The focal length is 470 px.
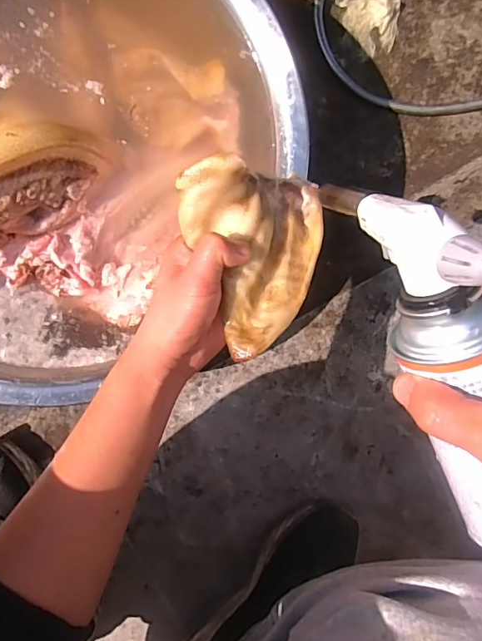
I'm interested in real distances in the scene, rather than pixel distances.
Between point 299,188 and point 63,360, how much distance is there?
0.971 feet

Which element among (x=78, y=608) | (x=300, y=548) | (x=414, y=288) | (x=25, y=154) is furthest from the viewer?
(x=300, y=548)

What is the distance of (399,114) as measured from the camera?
63.4cm

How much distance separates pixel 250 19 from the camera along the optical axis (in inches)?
17.98

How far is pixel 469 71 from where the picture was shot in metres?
0.646

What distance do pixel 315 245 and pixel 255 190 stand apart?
0.214 ft

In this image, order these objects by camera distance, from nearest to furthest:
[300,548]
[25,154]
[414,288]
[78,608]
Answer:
1. [414,288]
2. [78,608]
3. [25,154]
4. [300,548]

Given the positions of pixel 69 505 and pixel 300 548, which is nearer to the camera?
pixel 69 505

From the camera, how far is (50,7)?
1.469 feet

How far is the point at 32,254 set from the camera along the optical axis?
46.2cm

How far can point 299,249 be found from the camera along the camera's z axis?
0.366 m

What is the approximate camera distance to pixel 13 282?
0.469 metres

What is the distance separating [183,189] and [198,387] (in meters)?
0.316

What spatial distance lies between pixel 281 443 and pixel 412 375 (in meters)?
0.391

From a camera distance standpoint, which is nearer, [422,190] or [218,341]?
[218,341]

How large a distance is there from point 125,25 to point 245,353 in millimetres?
379

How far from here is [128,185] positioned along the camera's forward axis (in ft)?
1.628

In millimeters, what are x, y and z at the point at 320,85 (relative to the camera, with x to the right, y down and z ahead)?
(107, -314, 610)

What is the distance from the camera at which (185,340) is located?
32.7 cm

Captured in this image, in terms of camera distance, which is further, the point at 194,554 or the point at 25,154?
the point at 194,554

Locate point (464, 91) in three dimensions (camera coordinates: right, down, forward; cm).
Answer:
(31.6, -32.4, 64.8)

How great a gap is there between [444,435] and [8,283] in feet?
1.380

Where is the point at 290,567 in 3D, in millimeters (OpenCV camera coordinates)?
(59, 299, 583)
